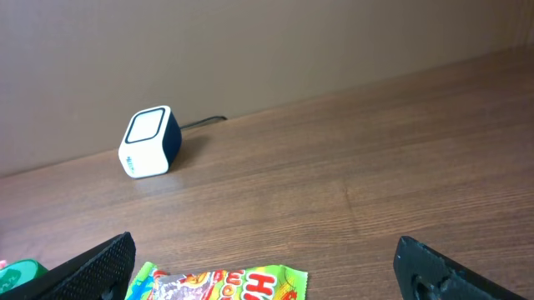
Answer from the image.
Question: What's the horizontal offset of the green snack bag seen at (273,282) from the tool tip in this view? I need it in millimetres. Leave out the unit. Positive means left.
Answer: -7

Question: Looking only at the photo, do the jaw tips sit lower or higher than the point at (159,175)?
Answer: lower

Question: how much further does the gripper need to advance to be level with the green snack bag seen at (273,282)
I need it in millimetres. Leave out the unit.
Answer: 95

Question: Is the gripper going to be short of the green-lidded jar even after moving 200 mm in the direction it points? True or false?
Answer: false

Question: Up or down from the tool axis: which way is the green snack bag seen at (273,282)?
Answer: down

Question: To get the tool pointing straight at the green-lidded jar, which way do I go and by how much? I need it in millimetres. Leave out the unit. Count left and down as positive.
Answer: 214, 128

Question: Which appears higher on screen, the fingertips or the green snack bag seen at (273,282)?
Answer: the fingertips

